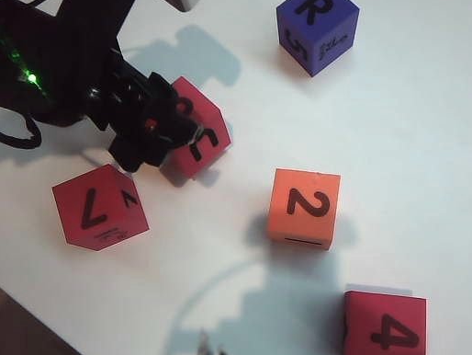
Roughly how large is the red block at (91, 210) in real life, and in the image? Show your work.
Real span ≈ 6.8 cm
Edge pixels: (61, 223), (137, 193)
Apparent span = √((137 - 61)² + (223 - 193)²) = 82 px
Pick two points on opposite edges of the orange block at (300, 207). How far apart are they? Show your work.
Real span ≈ 4.9 cm
Edge pixels: (270, 204), (335, 212)
Apparent span = √((335 - 270)² + (212 - 204)²) = 65 px
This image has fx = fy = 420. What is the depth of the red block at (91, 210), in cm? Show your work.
Depth = focal length · real span / apparent span = 420 · 6.8 / 82 = 34.8 cm
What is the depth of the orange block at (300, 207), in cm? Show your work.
Depth = focal length · real span / apparent span = 420 · 4.9 / 65 = 31.7 cm
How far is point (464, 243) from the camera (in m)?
0.34
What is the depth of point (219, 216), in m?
0.37
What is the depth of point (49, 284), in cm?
37.4
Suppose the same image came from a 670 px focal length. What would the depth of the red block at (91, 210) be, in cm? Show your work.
Depth = focal length · real span / apparent span = 670 · 6.8 / 82 = 55.6 cm
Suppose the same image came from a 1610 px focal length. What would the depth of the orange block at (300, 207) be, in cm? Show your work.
Depth = focal length · real span / apparent span = 1610 · 4.9 / 65 = 121.4 cm
